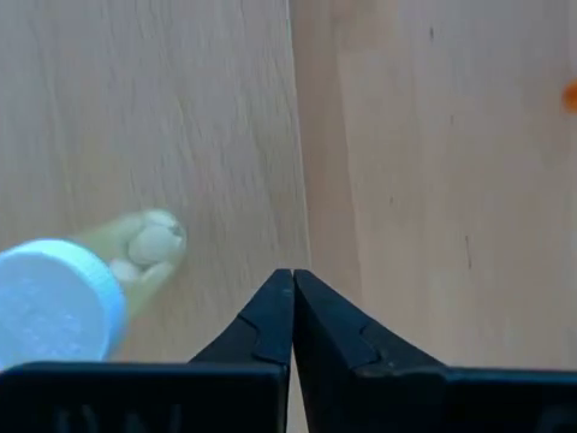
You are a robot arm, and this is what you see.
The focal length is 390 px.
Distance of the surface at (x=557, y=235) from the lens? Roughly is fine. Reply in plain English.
The surface at (x=557, y=235) lies at roughly 273 millimeters from the camera.
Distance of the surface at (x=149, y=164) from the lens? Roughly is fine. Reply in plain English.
The surface at (x=149, y=164) lies at roughly 124 millimeters from the camera.
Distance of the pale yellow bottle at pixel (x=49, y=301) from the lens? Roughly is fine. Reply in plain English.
The pale yellow bottle at pixel (x=49, y=301) lies at roughly 69 millimeters from the camera.
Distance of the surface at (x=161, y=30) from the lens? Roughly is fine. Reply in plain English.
The surface at (x=161, y=30) lies at roughly 117 millimeters from the camera.
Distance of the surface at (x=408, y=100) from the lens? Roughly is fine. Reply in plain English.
The surface at (x=408, y=100) lies at roughly 260 millimeters from the camera.
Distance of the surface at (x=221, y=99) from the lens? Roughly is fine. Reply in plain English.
The surface at (x=221, y=99) lies at roughly 120 millimeters from the camera.
